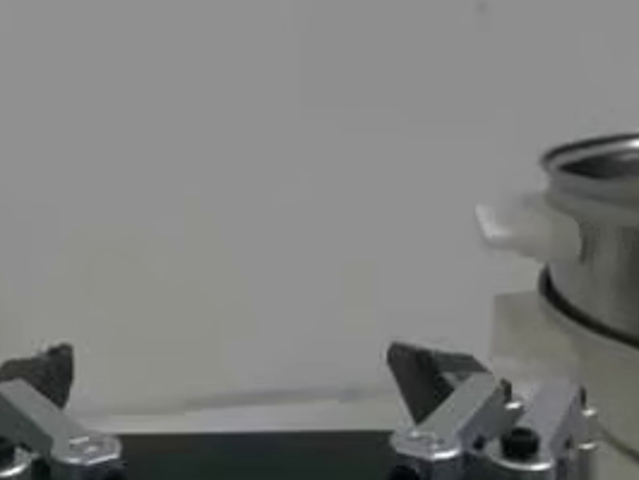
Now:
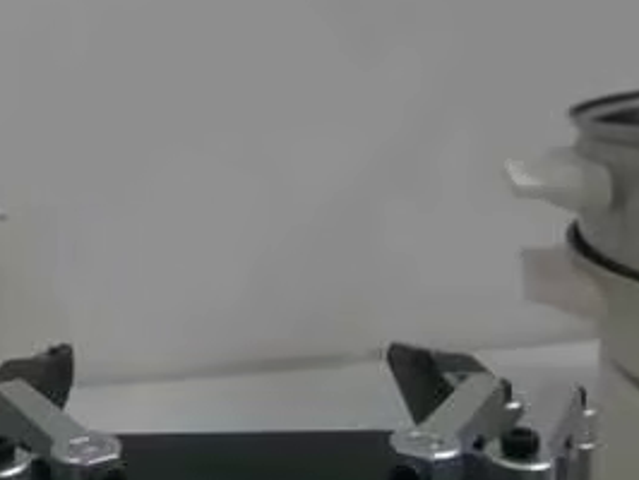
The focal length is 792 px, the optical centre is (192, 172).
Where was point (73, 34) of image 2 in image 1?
[52, 65]
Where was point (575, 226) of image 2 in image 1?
[546, 275]
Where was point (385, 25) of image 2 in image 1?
[364, 61]
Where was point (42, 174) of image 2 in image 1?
[18, 204]
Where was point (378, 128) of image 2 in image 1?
[356, 163]
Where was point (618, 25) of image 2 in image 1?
[595, 65]
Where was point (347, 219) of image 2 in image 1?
[324, 254]
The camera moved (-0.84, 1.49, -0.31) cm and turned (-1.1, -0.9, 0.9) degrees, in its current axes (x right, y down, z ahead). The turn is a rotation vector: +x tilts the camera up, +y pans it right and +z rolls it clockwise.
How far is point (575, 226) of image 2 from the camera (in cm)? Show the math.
Match in image 1: (546, 275)
Lens distortion: small
With the camera's turn undone = (546, 275) rotated by (1.1, 0.9, -0.9) degrees = (562, 255)
Disparity in y = 255 - 226 = 29 px
Pixels from centre = 255 - 172 = 83 px
Depth = (focal length * move down - pixels from centre * move ahead) / disparity = (792 * 1.49 - 83 * (-0.31)) / 29 = (1180.08 - (-25.73)) / 29 = 1205.81 / 29 = 41.6 cm
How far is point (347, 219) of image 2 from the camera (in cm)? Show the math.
Match in image 1: (324, 254)
Lens distortion: small
With the camera's turn undone = (324, 254) rotated by (1.1, 0.9, -0.9) degrees = (338, 237)
Disparity in y = 237 - 219 = 18 px
Pixels from centre = 237 - 172 = 65 px
Depth = (focal length * move down - pixels from centre * move ahead) / disparity = (792 * 1.49 - 65 * (-0.31)) / 18 = (1180.08 - (-20.15)) / 18 = 1200.23 / 18 = 66.7 cm
